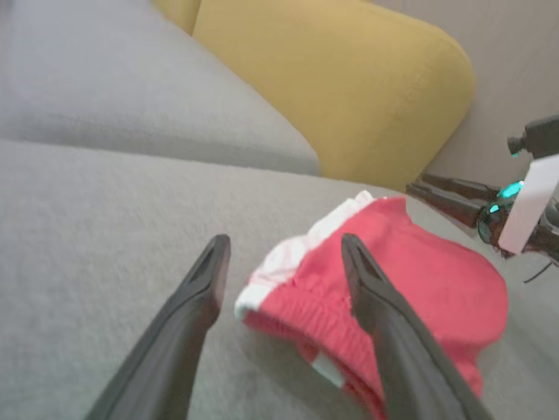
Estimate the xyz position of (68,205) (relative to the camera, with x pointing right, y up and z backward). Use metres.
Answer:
(-0.132, 0.003, -0.177)

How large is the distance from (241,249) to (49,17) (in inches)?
26.98

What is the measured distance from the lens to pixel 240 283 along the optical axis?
182 millimetres

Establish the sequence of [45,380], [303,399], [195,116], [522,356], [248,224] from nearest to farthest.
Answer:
[45,380], [303,399], [248,224], [522,356], [195,116]

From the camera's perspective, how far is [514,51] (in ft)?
2.217

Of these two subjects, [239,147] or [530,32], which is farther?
[530,32]

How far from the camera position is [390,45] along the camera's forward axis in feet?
1.964

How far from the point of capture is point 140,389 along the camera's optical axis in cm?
5.4

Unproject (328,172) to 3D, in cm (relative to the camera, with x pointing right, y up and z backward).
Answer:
(11.9, 9.0, -68.7)

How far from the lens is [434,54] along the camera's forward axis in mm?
593

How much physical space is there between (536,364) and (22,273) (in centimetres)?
46.1

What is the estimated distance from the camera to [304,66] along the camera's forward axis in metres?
0.736

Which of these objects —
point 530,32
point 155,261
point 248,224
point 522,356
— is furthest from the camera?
point 530,32

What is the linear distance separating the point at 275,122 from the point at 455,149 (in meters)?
0.500

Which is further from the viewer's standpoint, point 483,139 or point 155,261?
point 483,139

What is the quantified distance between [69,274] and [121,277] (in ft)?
0.078

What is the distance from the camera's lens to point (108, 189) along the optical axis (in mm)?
206

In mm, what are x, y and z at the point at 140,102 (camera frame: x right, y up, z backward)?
(-210, 162, -436)

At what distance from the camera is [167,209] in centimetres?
21.6

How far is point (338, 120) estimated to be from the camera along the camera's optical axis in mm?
659

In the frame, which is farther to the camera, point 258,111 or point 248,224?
point 258,111

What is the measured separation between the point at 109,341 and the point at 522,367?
1.223 feet

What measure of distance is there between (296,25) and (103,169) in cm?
73.0
